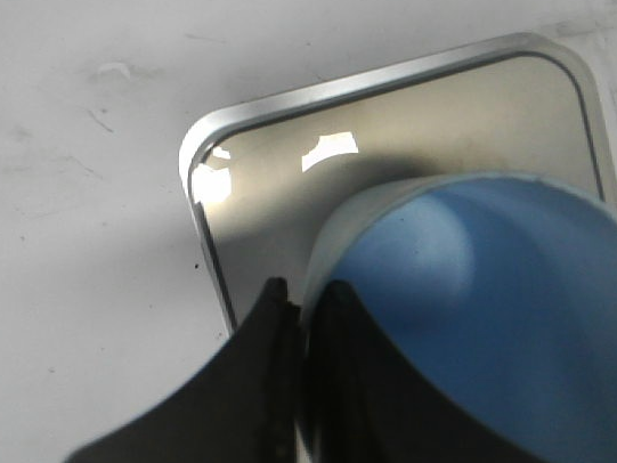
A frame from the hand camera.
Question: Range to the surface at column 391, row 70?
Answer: Its depth is about 7.4 inches.

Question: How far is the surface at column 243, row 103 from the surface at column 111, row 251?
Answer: About 3.1 inches, straight-line.

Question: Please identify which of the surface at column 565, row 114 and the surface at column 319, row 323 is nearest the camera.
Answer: The surface at column 319, row 323 is nearer the lens.

